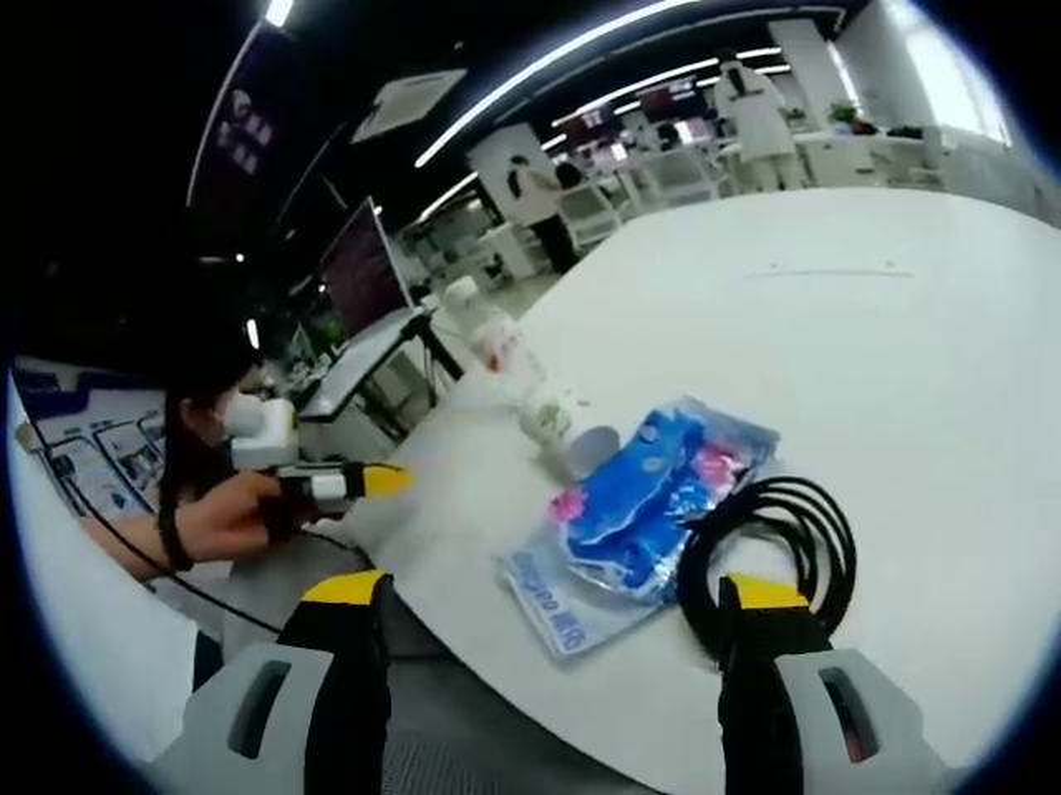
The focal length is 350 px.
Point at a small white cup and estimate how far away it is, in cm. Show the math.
Location: (557, 421)
Endpoints: (547, 451), (589, 404)
Apparent size = √((589 − 547)² + (451 − 404)²) = 63 px
True size ≈ 5.3 cm
Distance = focal length × true size ÷ apparent size = 350 × 5.3 ÷ 63 = 29.4 cm
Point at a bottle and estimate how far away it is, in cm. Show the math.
Location: (491, 332)
Endpoints: (473, 353), (513, 319)
Apparent size = √((513 − 473)² + (353 − 319)²) = 52 px
True size ≈ 6.2 cm
Distance = focal length × true size ÷ apparent size = 350 × 6.2 ÷ 52 = 41.7 cm
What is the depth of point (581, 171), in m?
2.216
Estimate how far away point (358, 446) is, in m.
1.557
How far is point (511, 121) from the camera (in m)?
3.294
